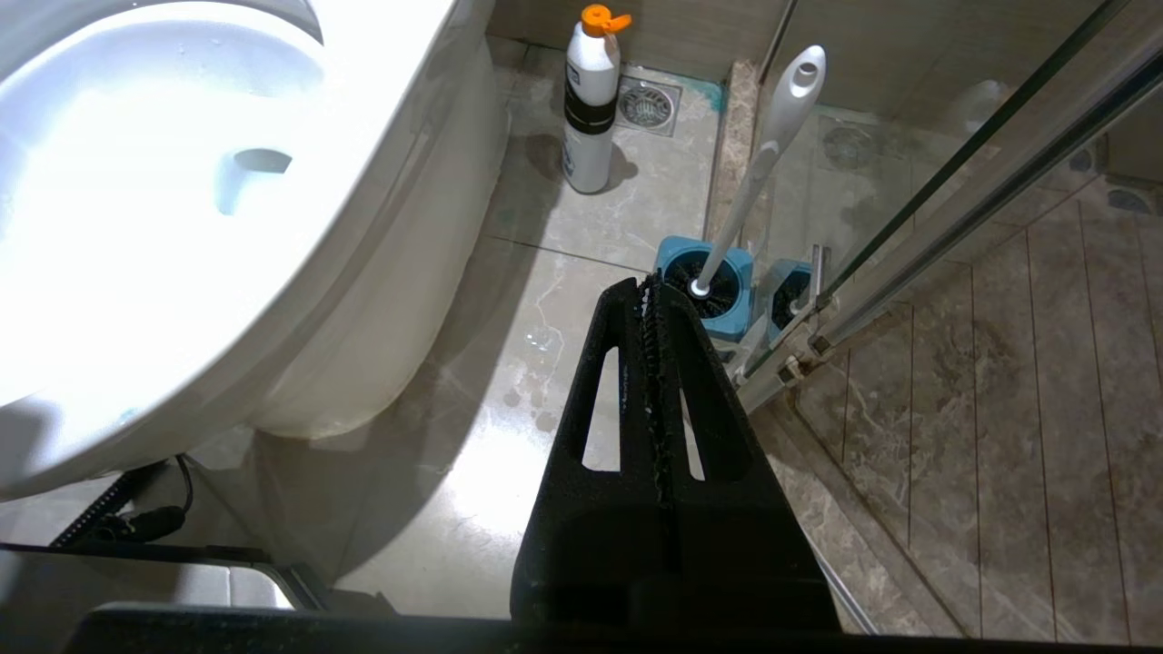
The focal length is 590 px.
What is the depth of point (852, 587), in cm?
62.2
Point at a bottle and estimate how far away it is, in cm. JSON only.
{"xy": [591, 55], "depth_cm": 64.6}
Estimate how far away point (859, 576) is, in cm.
62.8
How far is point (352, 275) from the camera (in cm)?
40.8
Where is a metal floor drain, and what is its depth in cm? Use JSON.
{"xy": [648, 98], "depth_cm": 93.0}
